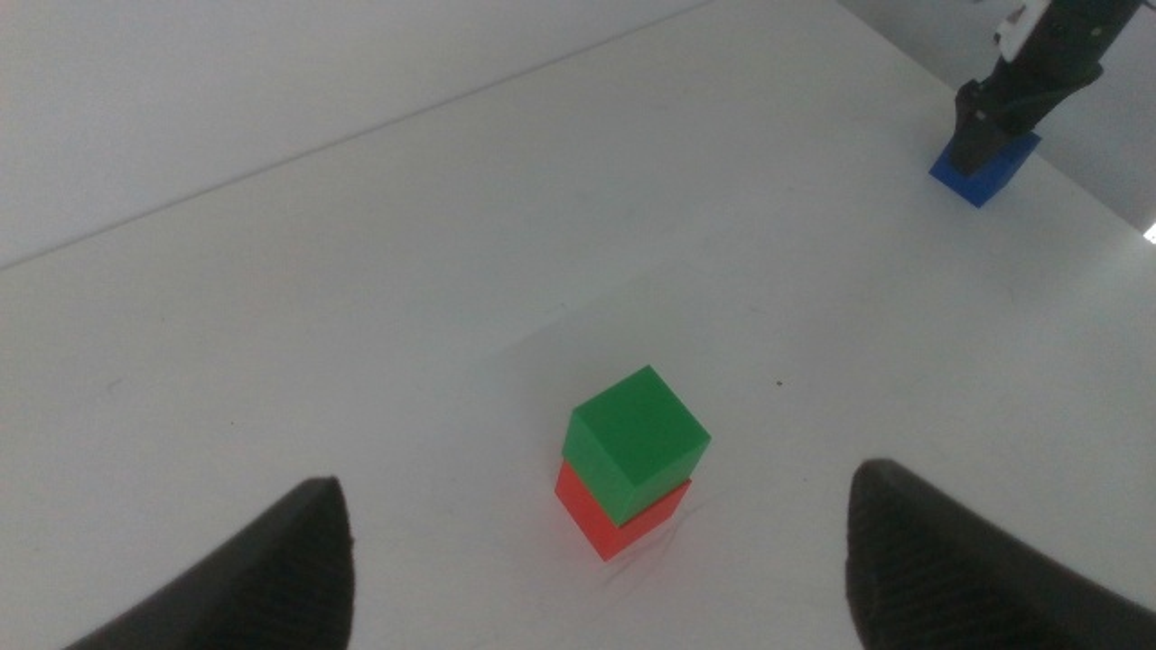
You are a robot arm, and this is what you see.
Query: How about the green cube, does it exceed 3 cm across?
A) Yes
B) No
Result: A) Yes
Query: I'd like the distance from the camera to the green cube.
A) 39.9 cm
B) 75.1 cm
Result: A) 39.9 cm
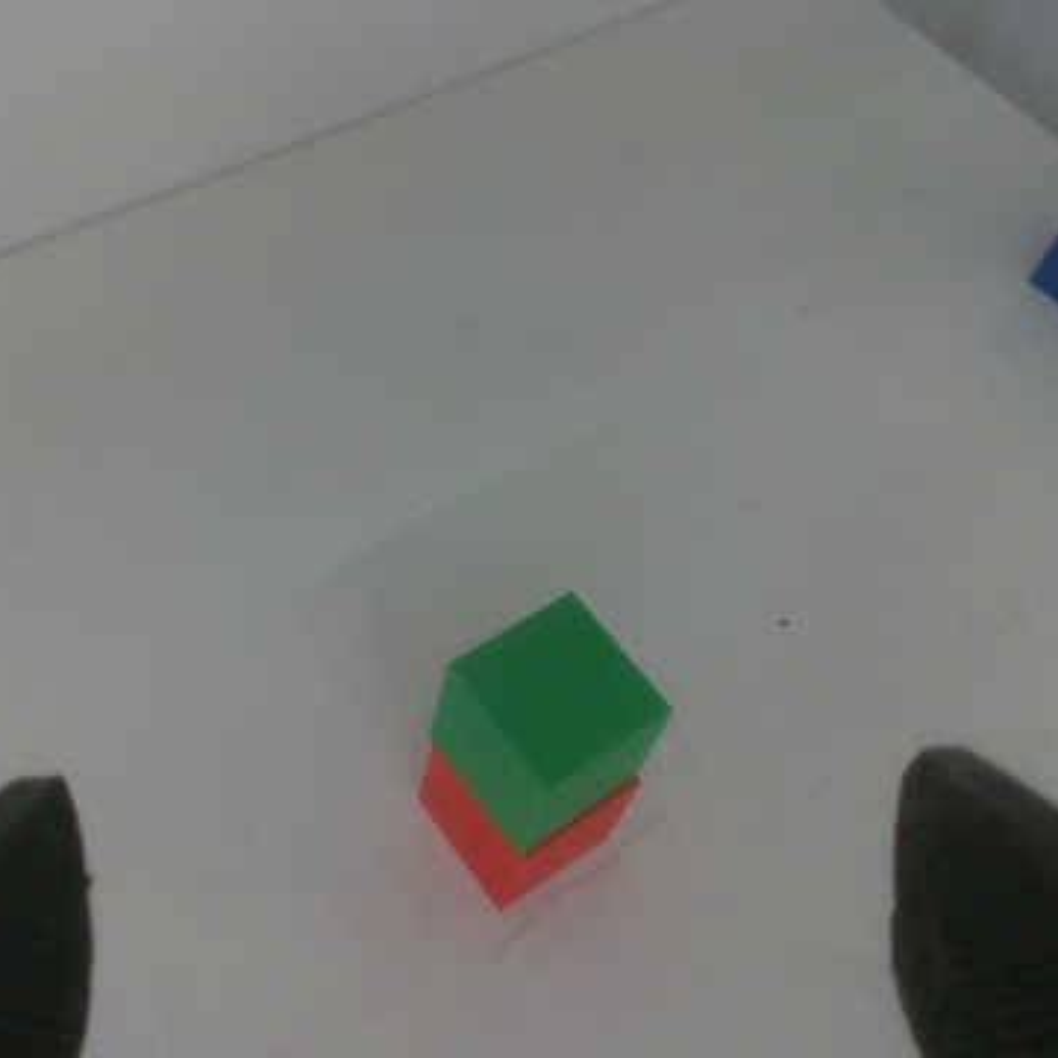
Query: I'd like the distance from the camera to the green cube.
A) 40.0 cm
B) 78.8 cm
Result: A) 40.0 cm
